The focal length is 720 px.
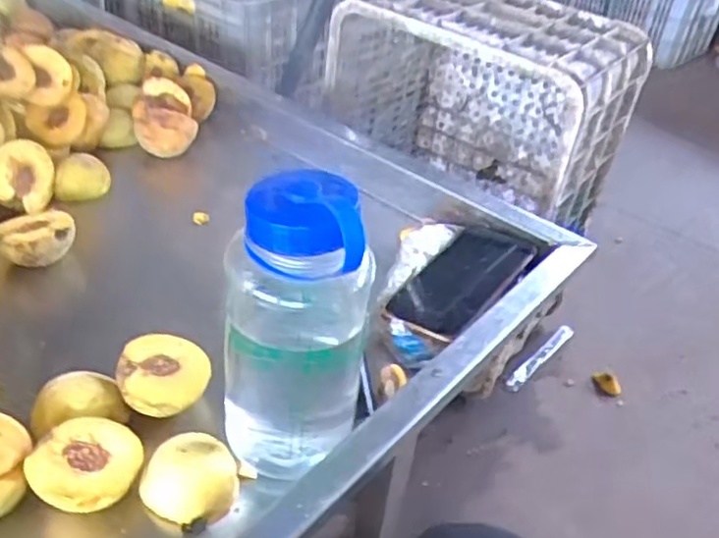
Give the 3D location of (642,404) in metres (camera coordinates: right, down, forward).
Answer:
(0.446, 0.214, 1.128)

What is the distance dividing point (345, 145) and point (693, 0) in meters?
1.839

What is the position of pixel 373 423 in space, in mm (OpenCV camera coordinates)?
(9, 103, 478)

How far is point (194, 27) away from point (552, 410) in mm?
896

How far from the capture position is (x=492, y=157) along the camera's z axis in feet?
3.850

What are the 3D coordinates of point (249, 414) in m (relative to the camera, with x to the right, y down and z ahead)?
(-0.075, 0.100, 0.493)

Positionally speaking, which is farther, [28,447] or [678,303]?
[678,303]

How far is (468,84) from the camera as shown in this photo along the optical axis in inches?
45.14

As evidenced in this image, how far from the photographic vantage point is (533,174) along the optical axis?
3.828 feet

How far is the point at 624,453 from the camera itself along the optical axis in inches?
41.19

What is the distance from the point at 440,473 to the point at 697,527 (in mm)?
351

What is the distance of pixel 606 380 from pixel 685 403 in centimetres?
12.3

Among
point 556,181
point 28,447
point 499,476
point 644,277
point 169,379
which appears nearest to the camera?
point 28,447

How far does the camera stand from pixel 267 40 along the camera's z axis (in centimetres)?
128.5

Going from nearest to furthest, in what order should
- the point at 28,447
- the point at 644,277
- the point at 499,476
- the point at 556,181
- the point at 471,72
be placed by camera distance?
1. the point at 28,447
2. the point at 556,181
3. the point at 499,476
4. the point at 471,72
5. the point at 644,277

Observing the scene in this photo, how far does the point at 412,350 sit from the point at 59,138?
0.452m

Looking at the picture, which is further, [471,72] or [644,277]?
[644,277]

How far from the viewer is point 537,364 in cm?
116.3

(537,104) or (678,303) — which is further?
(678,303)

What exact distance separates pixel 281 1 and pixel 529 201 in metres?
0.553

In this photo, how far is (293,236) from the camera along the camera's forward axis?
0.382 meters

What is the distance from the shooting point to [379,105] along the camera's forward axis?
3.652 feet

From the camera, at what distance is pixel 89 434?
18.62 inches
